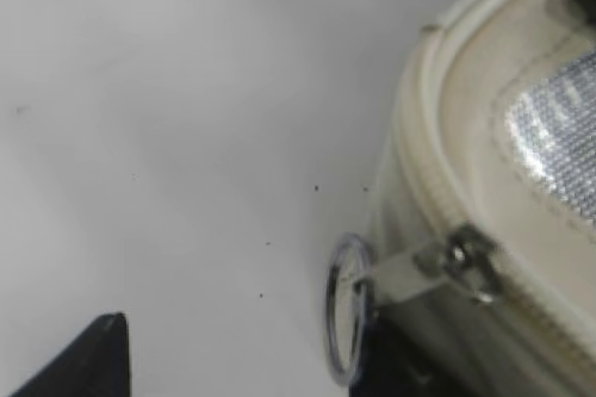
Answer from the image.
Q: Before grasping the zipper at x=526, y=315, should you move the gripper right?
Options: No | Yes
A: Yes
